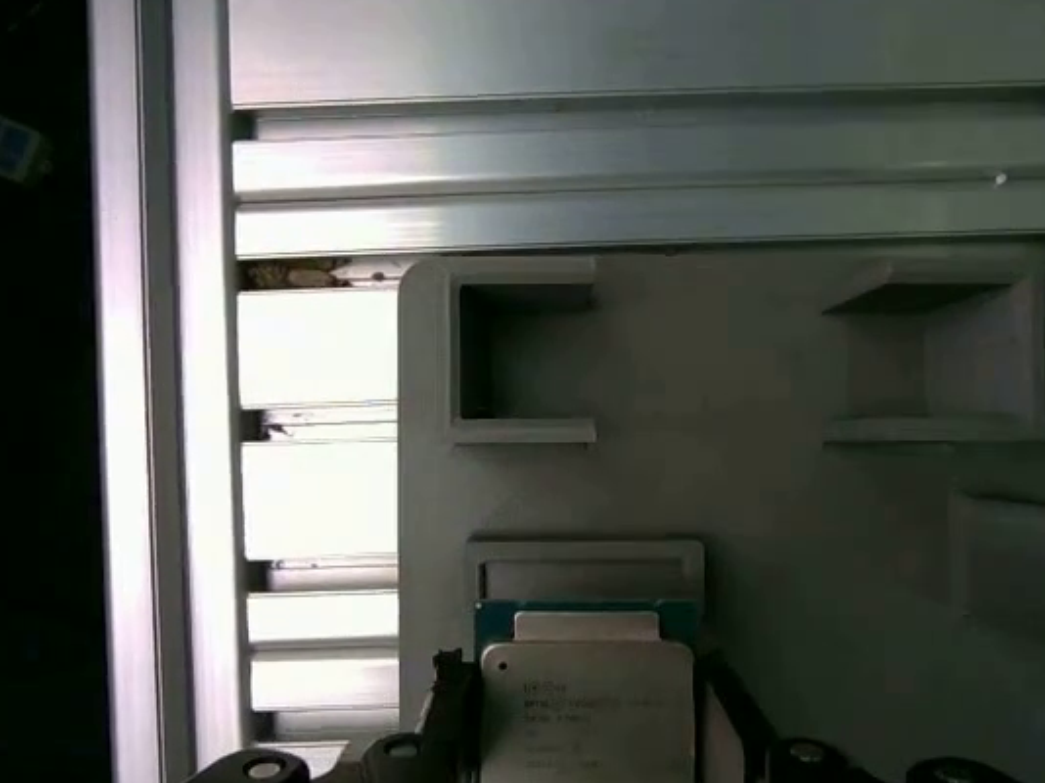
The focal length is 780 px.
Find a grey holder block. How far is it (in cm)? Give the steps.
Location: (942, 331)
Edge pixels: (848, 349), (1044, 349)
Span in pixels = 1044 − 848 = 196 px
Real span ≈ 4.7 cm
Depth = focal length × real span ÷ span in pixels = 780 × 4.7 ÷ 196 = 18.7 cm
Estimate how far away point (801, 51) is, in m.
0.205
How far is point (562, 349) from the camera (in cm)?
20.0
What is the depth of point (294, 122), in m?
0.208
